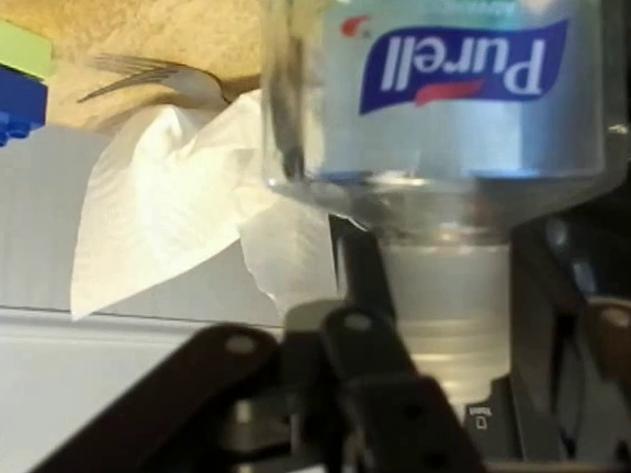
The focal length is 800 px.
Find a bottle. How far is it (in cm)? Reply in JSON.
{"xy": [448, 131], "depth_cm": 13.8}
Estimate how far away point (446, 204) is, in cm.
14.4
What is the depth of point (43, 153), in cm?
172.3
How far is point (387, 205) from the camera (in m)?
0.146
